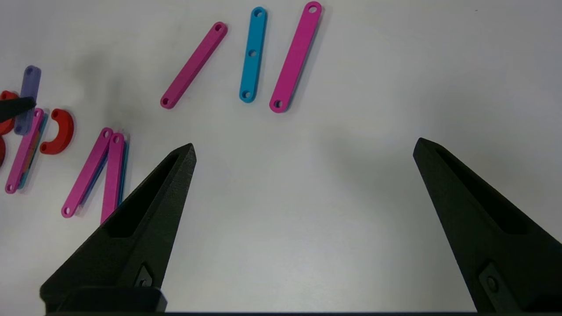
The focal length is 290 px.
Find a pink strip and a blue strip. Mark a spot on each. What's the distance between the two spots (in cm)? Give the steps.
Pink strip: at (215, 35), depth ~ 35.0 cm
Blue strip: at (258, 18), depth ~ 33.7 cm
Offset across the image ~ 5.6 cm
Depth offset = 35.0 - 33.7 = 1.3 cm
Distance = sqrt(offset across the image**2 + depth offset**2) = sqrt(5.6**2 + 1.3**2) = 5.7 cm
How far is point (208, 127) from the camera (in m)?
0.341
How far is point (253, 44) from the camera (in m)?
0.334
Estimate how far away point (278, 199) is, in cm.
30.2
